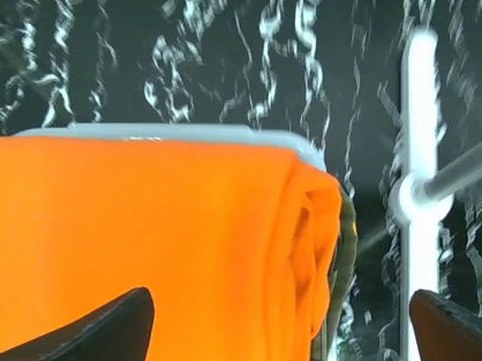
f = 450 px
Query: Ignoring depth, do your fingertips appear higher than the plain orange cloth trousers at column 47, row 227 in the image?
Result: No.
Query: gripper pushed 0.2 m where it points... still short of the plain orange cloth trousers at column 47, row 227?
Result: No.
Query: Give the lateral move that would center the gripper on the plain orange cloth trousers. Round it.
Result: Left: 0.16 m.
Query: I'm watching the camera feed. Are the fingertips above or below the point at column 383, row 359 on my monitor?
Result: Above.
